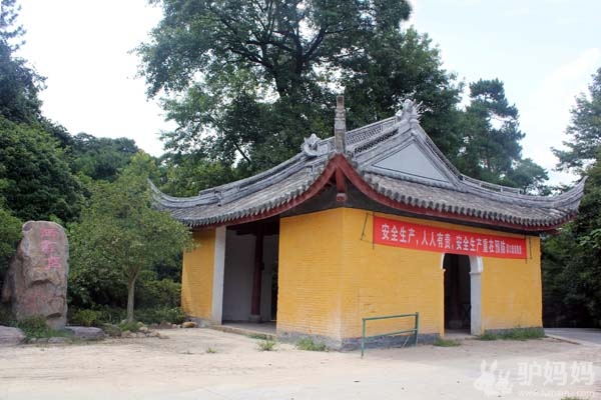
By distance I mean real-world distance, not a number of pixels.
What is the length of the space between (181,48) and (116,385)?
15.5 meters

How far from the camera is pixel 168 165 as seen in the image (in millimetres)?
23156

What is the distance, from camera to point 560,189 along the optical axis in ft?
66.9

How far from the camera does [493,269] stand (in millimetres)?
11094

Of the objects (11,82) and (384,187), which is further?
(11,82)

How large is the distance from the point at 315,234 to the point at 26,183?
8872mm

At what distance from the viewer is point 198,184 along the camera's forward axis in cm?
2180

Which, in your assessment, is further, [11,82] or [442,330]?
[11,82]

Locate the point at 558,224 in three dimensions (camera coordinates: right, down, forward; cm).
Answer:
(540, 51, 1140)

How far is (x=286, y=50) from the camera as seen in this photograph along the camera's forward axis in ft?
72.3

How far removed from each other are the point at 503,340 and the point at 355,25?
45.7 feet

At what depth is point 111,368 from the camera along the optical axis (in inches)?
243

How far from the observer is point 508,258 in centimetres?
1141

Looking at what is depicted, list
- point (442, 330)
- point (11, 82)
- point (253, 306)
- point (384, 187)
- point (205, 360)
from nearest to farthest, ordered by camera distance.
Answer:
point (205, 360) → point (384, 187) → point (442, 330) → point (253, 306) → point (11, 82)

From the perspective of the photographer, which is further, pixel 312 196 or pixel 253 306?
pixel 253 306

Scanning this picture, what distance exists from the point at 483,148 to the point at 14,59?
2387 cm

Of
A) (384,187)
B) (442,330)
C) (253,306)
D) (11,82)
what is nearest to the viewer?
(384,187)

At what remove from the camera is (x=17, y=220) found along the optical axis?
9.60m

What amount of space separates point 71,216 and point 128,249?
613 cm

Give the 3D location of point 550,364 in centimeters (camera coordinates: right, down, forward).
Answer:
(345, 228, 753)

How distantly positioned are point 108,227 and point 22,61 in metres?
12.2

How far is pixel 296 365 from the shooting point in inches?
271

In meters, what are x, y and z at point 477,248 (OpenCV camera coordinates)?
(3.50, 0.96, 10.78)
